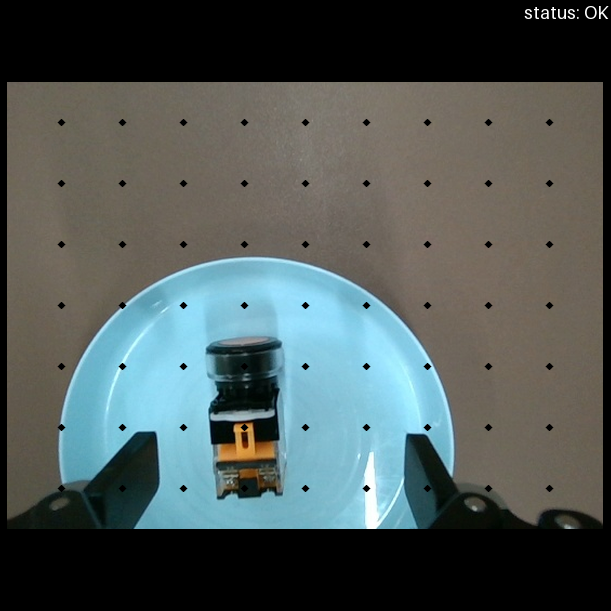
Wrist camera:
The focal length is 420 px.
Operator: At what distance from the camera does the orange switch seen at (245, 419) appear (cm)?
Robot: about 18 cm
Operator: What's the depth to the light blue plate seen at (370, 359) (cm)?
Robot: about 21 cm
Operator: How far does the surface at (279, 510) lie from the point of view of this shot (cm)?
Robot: about 22 cm
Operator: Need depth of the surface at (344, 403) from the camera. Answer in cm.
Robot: about 21 cm
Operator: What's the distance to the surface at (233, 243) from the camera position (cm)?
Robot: about 21 cm
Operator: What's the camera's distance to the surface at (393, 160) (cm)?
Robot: about 21 cm
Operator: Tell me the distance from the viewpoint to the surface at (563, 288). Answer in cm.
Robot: about 21 cm
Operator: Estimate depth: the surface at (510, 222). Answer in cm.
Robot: about 21 cm
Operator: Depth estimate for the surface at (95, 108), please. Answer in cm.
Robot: about 20 cm
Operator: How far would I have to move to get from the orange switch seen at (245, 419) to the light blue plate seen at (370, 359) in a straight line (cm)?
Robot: about 7 cm
